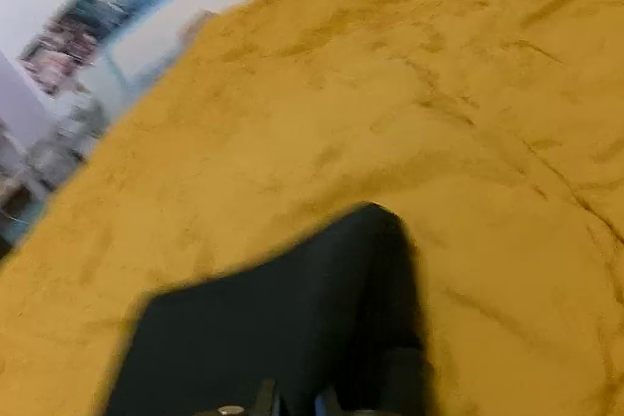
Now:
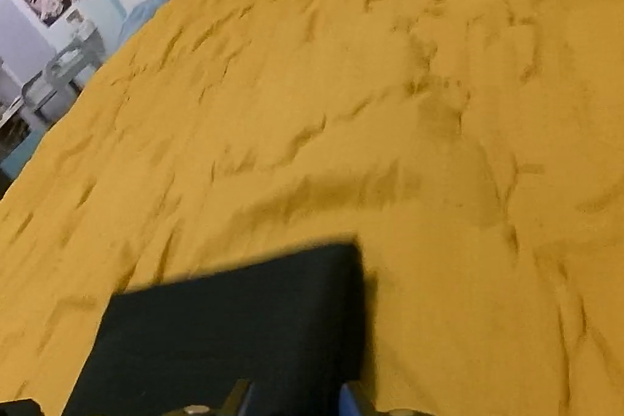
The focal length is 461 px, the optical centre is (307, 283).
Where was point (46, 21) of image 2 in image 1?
[48, 91]
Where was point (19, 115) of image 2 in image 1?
[22, 183]
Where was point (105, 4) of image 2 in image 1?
[106, 74]
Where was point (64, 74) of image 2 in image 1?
[66, 143]
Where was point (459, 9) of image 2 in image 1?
[454, 43]
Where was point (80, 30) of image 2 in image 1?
[81, 100]
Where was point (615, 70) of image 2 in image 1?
[598, 68]
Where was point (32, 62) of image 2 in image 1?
[35, 131]
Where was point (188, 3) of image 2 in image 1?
[190, 67]
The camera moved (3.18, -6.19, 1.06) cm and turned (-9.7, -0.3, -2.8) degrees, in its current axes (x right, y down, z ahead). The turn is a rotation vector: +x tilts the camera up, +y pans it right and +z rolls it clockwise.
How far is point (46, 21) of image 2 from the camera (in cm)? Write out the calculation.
Same point in image 1: (48, 91)
Lens distortion: too large to triangulate
Depth: about 170.7 cm
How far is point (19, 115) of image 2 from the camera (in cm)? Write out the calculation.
Same point in image 1: (22, 183)
Lens distortion: too large to triangulate
Depth: about 178.9 cm
